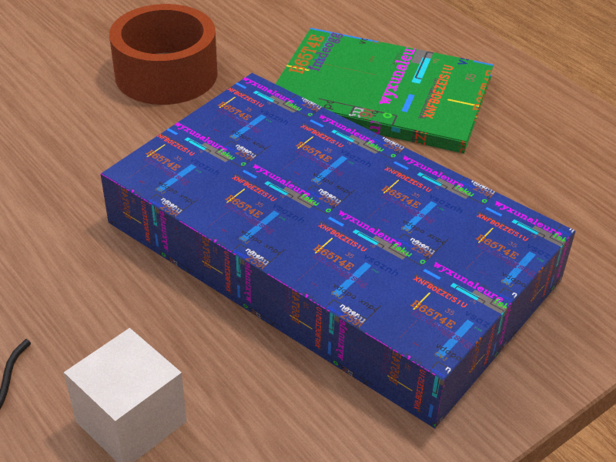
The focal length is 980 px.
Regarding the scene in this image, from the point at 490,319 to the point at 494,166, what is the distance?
23.4 centimetres

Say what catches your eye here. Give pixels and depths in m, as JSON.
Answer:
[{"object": "box", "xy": [341, 240], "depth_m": 0.707}, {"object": "cube", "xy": [126, 396], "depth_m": 0.604}, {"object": "book", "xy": [390, 87], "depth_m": 0.915}]

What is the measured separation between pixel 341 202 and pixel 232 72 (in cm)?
26.9

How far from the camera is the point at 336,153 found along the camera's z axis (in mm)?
779

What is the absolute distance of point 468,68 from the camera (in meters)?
0.940

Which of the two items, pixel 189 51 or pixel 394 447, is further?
pixel 189 51

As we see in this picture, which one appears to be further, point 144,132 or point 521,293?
point 144,132

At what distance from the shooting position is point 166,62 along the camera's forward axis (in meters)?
0.879

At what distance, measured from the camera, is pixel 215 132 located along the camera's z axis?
79.6 centimetres

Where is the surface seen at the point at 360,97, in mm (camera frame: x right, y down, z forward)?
(48, -123, 902)

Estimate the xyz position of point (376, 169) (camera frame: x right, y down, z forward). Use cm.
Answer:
(5.4, -4.8, 76.6)

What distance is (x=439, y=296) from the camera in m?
0.670

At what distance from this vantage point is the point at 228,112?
815mm

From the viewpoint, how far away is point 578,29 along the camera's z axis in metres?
2.664

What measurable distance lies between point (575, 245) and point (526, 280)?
4.85 inches

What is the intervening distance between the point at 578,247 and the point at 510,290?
13.6 centimetres

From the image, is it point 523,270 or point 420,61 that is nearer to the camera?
point 523,270

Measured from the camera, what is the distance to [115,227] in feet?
2.588
